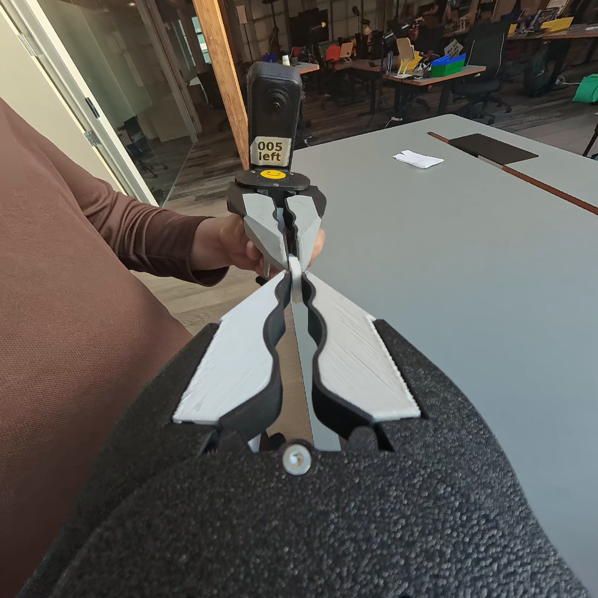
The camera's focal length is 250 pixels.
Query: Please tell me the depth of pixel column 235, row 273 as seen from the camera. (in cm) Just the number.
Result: 210.4
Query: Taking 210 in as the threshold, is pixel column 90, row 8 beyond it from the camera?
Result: No.
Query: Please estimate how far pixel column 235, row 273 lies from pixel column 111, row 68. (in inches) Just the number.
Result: 120.9
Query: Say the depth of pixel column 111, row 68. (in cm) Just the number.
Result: 291.2
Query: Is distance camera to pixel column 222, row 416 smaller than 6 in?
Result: Yes.
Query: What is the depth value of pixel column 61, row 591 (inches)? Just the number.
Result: 1.4
